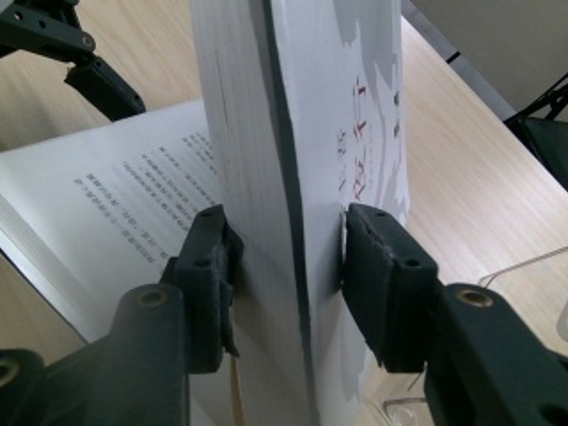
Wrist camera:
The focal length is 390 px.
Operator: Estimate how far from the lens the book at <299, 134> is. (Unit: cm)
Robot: It's roughly 7.5 cm from the lens.
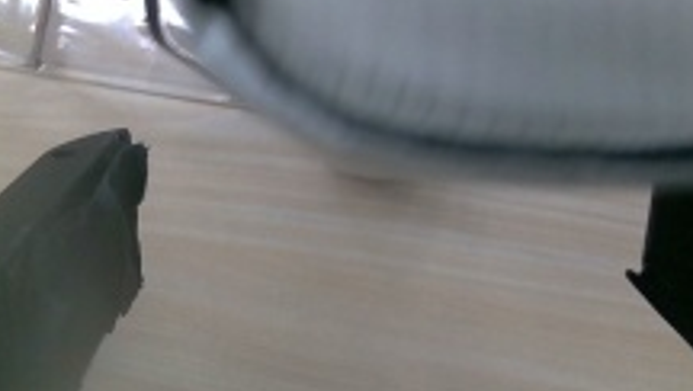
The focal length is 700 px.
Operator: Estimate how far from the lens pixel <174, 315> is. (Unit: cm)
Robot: It's roughly 25.4 cm from the lens.
